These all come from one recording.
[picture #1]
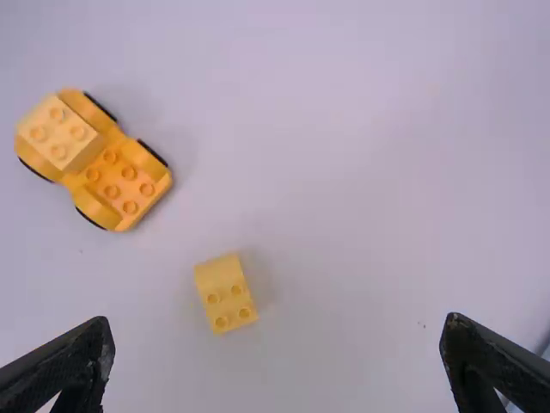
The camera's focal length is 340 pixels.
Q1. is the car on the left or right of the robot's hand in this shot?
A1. Left.

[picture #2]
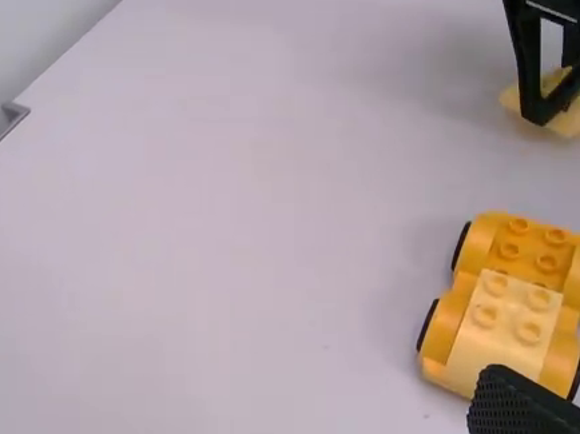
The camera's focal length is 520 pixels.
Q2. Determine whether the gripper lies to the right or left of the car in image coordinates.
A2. Left.

